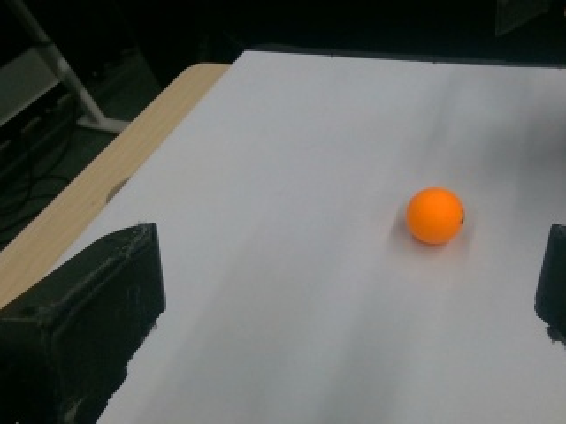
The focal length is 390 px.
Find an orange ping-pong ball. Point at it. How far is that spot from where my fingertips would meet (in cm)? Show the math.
Where the fingertips would meet: pixel (347, 237), depth ≈ 11.4 cm
Orange ping-pong ball: pixel (435, 207), depth ≈ 25.9 cm
Forward = object depth - fingertip depth = 25.9 - 11.4 = 14.5 cm
Right of the fingertips ≈ 7.2 cm
Down from the fingertips ≈ -1.1 cm
Straight-line distance = sqrt(forward^2 + right^2 + down^2) = sqrt(14.5^2 + 7.2^2 + (-1.1)^2) = 16.2 cm
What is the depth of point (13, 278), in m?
0.355
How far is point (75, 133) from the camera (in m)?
1.703
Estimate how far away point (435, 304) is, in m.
0.256
